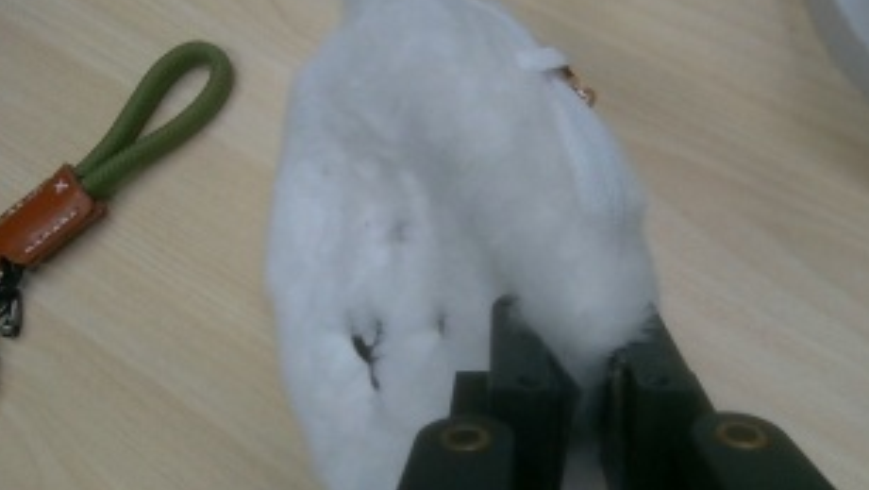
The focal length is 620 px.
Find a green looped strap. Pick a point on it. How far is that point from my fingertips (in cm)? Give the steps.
Where the fingertips would meet: pixel (560, 330), depth ≈ 11.2 cm
Green looped strap: pixel (123, 154), depth ≈ 21.1 cm
Forward = object depth − fingertip depth = 21.1 − 11.2 = 9.9 cm
Right of the fingertips ≈ -14.3 cm
Down from the fingertips ≈ -5.5 cm
Straight-line distance = √(forward² + right² + down²) = √(9.9² + (-14.3)² + (-5.5)²) = 18.2 cm
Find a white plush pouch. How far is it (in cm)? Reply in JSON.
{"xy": [459, 202], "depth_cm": 10.6}
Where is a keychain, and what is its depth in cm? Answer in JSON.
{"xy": [43, 222], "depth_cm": 20.6}
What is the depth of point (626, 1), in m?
0.21
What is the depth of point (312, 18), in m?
0.23
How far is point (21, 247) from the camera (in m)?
0.20
